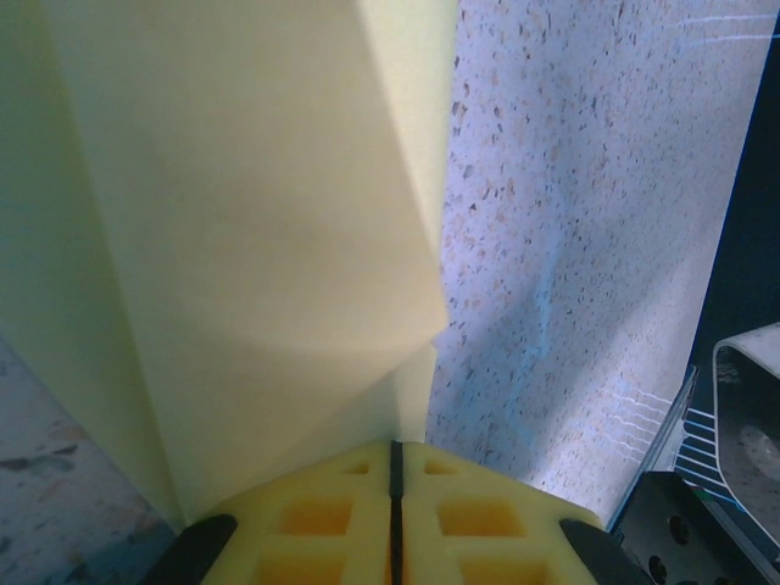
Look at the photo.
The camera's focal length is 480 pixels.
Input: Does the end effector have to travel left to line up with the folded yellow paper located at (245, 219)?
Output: Yes
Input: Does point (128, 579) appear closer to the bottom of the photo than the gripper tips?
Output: Yes.
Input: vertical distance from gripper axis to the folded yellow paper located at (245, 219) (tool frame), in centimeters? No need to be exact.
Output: In the wrist view, the vertical jog that puts the tool tip in line with the folded yellow paper located at (245, 219) is 5 cm up.
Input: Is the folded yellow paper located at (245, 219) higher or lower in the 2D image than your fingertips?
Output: In the 2D image, the folded yellow paper located at (245, 219) appears higher than the fingertips.
